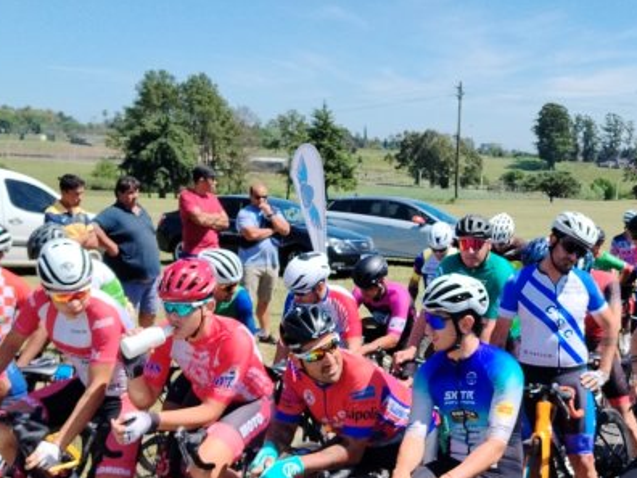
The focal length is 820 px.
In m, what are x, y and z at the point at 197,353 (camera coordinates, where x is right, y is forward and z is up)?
(-0.64, 4.45, -0.61)

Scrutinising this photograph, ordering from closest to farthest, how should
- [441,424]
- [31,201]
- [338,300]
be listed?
[441,424], [338,300], [31,201]

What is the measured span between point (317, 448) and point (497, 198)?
64226 mm

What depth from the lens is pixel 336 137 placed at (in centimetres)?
5125

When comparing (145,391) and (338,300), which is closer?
(145,391)

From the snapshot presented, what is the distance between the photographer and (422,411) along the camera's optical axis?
3.84 metres

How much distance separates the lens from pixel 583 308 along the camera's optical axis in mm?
5559

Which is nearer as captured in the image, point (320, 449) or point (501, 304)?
point (320, 449)

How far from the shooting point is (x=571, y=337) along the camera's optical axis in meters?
5.50

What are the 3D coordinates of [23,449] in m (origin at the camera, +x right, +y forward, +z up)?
(-1.53, 4.45, -1.11)

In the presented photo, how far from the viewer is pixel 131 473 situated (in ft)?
14.8

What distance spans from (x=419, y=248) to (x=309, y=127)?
31693 mm

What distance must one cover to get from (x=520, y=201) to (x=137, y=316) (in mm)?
57402

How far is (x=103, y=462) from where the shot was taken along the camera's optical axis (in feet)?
14.9

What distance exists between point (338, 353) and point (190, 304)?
795 mm

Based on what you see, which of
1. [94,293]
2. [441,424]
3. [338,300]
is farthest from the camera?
[338,300]

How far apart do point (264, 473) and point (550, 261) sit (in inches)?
109

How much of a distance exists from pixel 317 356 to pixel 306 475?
0.70 metres

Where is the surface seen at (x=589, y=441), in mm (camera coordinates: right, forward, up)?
(1797, 5214, -1345)

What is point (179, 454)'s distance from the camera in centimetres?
420

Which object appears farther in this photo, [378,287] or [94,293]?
[378,287]

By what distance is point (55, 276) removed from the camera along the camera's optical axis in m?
4.70

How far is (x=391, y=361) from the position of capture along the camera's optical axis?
6924 mm
